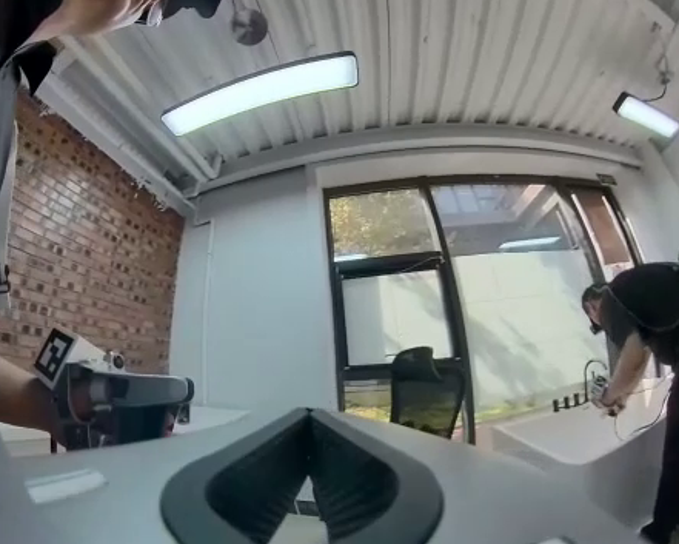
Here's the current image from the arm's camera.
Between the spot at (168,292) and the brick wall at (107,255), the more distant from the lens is the spot at (168,292).
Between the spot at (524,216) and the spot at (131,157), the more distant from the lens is the spot at (524,216).
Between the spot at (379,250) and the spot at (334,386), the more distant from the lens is the spot at (379,250).
